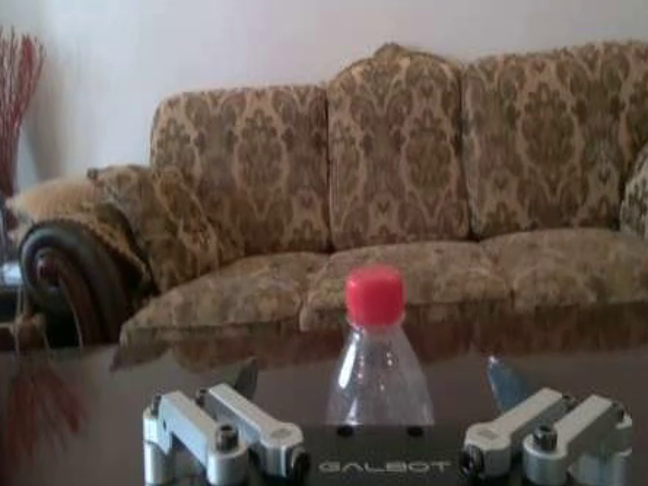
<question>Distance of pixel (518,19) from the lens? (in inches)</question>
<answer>Depth: 77.6 in.</answer>
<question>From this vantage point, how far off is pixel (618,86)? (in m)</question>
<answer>About 1.651 m from the camera.</answer>
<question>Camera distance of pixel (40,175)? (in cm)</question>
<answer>Maybe 238.5 cm.</answer>
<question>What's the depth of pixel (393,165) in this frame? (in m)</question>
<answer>1.807 m, roughly.</answer>
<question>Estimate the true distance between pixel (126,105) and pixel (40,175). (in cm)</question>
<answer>Around 52.9 cm, point to point.</answer>
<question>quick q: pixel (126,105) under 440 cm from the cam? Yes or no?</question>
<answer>Yes.</answer>
